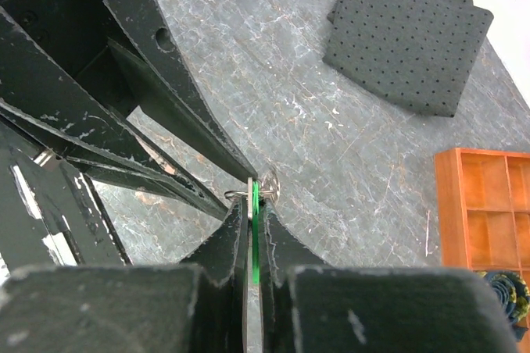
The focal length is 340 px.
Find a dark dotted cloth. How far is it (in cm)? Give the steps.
Pixel: (410, 28)
Opposite edges: (334, 11), (472, 66)
Apparent size = √((472 − 334)² + (66 − 11)²) = 149 px
Actual size ≈ 23.5 cm
Depth = focal length × actual size ÷ apparent size = 340 × 23.5 ÷ 149 = 53.6 cm
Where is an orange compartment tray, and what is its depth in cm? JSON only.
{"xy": [506, 192], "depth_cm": 50.1}
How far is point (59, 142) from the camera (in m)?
0.140
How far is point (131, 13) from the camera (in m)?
0.118
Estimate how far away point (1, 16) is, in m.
0.090
